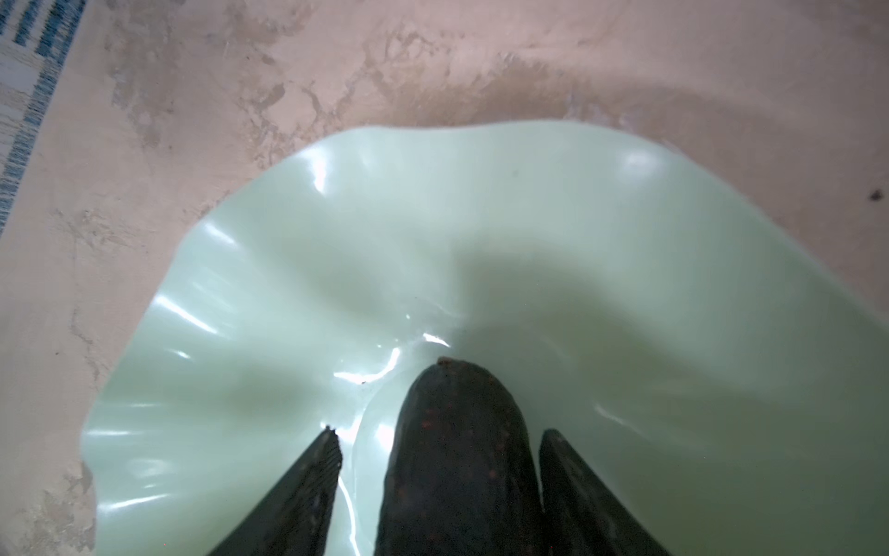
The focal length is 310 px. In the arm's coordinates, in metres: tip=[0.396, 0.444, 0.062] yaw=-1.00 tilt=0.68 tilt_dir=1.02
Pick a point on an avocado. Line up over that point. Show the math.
Avocado: at (462, 481)
Where the gripper would land: (436, 453)
Offset right in the image ≈ 0.012 m
Offset up in the image ≈ 0.000 m
Image right, in the arm's axes = (cos(yaw), sin(yaw)) = (cos(-1.00), sin(-1.00)) = (0.540, -0.841)
Image up, in the arm's axes = (-sin(yaw), cos(yaw)) = (0.841, 0.540)
Move = offset right × image right + offset up × image up = 0.012 × (0.540, -0.841) + 0.000 × (0.841, 0.540) = (0.006, -0.010) m
Target = tip + move = (0.396, 0.444) + (0.006, -0.010) = (0.402, 0.434) m
Distance to move = √(0.006² + (-0.010)²) = 0.012 m
Already lined up (within 0.02 m)? 0.012 < 0.02, so yes
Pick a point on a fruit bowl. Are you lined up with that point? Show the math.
Fruit bowl: at (337, 230)
Where the gripper would land: (436, 453)
Offset right in the image ≈ -0.028 m
Offset up in the image ≈ 0.063 m
Image right, in the arm's axes = (cos(yaw), sin(yaw)) = (cos(-1.00), sin(-1.00)) = (0.540, -0.841)
Image up, in the arm's axes = (-sin(yaw), cos(yaw)) = (0.841, 0.540)
Move = offset right × image right + offset up × image up = -0.028 × (0.540, -0.841) + 0.063 × (0.841, 0.540) = (0.038, 0.058) m
Target = tip + move = (0.396, 0.444) + (0.038, 0.058) = (0.434, 0.502) m
Distance to move = √(0.038² + 0.058²) = 0.069 m
Lined up (within 0.02 m)? 0.069 ≥ 0.02, so no
